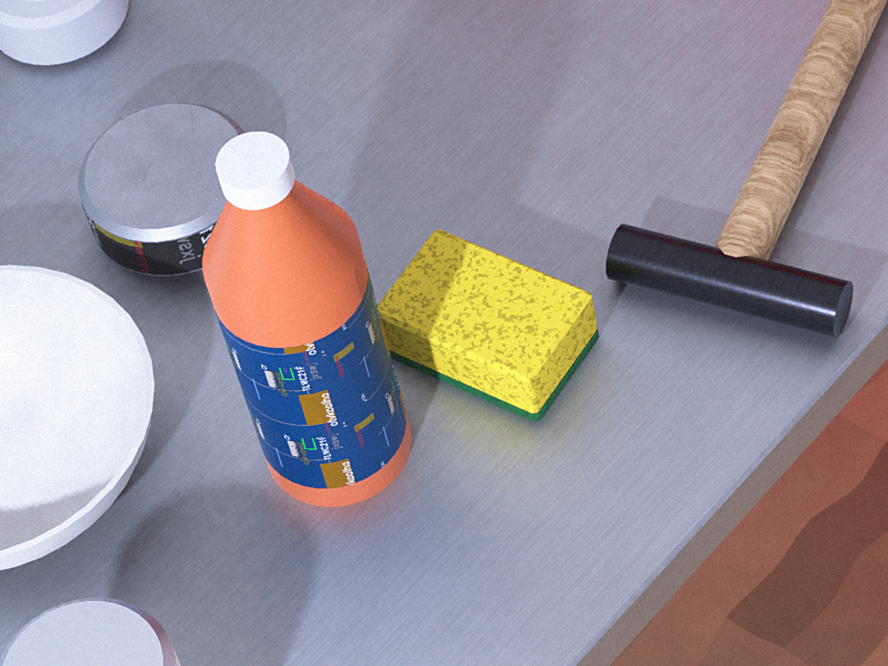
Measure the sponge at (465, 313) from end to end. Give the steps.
True size ≈ 9.1 cm
Endpoints: (395, 283), (579, 364)
Apparent size = √((579 − 395)² + (364 − 283)²) = 201 px
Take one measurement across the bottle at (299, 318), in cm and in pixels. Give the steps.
True size ≈ 6.6 cm
Endpoints: (224, 339), (375, 297)
Apparent size = √((375 − 224)² + (339 − 297)²) = 157 px
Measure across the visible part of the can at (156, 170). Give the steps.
True size ≈ 8.6 cm
Endpoints: (130, 269), (175, 102)
Apparent size = √((175 − 130)² + (269 − 102)²) = 173 px
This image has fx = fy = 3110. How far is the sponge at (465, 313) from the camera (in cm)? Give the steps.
Depth = focal length × true size / apparent size = 3110 × 9.1 / 201 = 140.8 cm
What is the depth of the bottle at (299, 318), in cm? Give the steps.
Depth = focal length × true size / apparent size = 3110 × 6.6 / 157 = 130.7 cm
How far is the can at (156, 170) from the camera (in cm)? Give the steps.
Depth = focal length × true size / apparent size = 3110 × 8.6 / 173 = 154.6 cm
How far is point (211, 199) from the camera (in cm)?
146.2
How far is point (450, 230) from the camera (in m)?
1.48
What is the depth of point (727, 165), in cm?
147.5
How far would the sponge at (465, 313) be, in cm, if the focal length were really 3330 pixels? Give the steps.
Depth = focal length × true size / apparent size = 3330 × 9.1 / 201 = 150.8 cm
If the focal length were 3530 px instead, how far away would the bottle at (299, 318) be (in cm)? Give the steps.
Depth = focal length × true size / apparent size = 3530 × 6.6 / 157 = 148.4 cm
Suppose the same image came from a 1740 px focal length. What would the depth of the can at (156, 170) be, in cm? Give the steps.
Depth = focal length × true size / apparent size = 1740 × 8.6 / 173 = 86.5 cm
